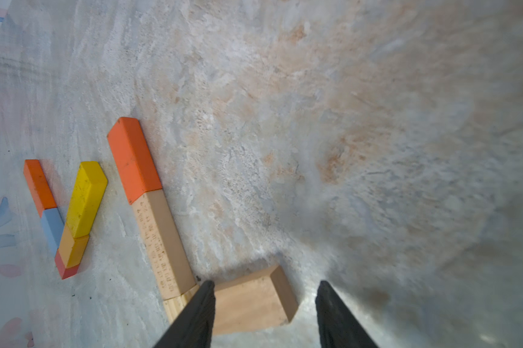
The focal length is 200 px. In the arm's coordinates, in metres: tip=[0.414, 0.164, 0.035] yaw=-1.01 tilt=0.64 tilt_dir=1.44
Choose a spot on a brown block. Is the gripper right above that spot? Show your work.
Brown block: at (251, 302)
Spot straight below the gripper: (283, 275)
Gap right in the image ≈ -0.018 m
Gap up in the image ≈ -0.017 m
Image right, in the arm's axes = (cos(yaw), sin(yaw)) = (cos(-1.01), sin(-1.01)) = (0.532, -0.847)
Image up, in the arm's axes = (-sin(yaw), cos(yaw)) = (0.847, 0.532)
Move = gap right · image right + gap up · image up = -0.018 · (0.532, -0.847) + (-0.017) · (0.847, 0.532) = (-0.024, 0.006) m
Target = tip + move = (0.414, 0.164) + (-0.024, 0.006) = (0.390, 0.170) m
Length of the move = √((-0.024)² + 0.006²) = 0.025 m
Lined up (within 0.02 m)? 0.025 ≥ 0.02, so no
